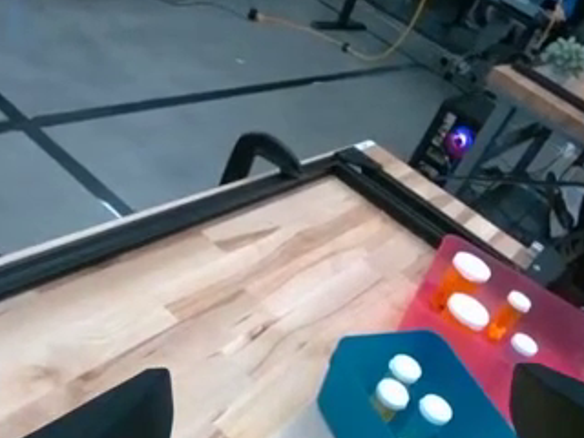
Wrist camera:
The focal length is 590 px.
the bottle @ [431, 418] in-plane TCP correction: Right: 0.109 m; down: 0.210 m.
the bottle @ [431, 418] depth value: 0.484 m.
